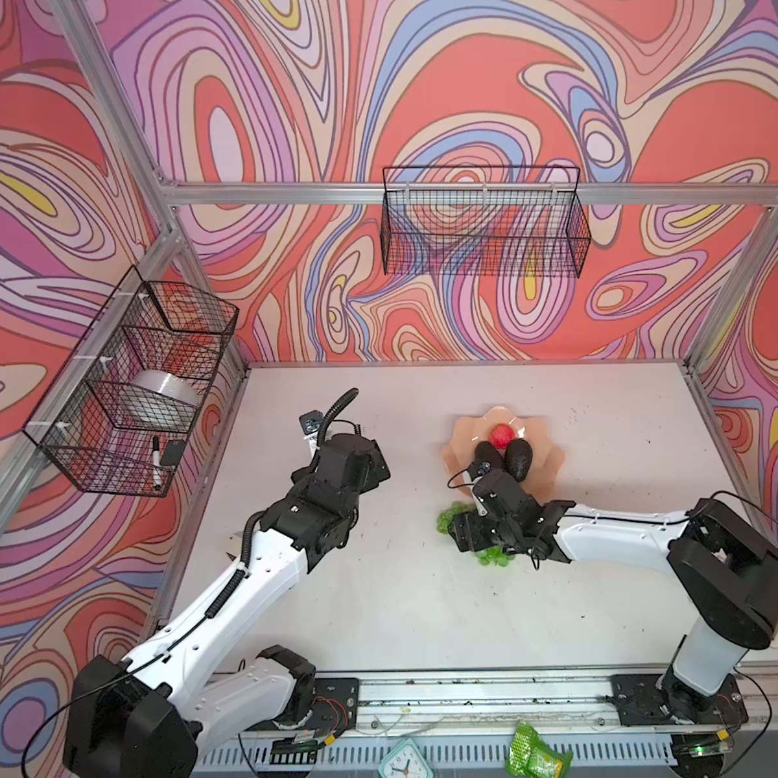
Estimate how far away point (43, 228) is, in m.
0.662
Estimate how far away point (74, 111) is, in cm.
72.8
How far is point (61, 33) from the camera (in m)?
0.700
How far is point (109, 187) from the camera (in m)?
0.795
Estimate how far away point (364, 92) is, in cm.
81.9
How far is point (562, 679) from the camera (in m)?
0.787
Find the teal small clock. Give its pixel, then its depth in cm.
(406, 760), 68.4 cm
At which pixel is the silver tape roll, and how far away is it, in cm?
(163, 397), 71.1 cm
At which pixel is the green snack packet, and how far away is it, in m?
(530, 755), 0.701 m
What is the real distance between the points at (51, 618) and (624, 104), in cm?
121.4
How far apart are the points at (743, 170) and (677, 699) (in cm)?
93.3
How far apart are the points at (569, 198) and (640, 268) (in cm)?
27.0
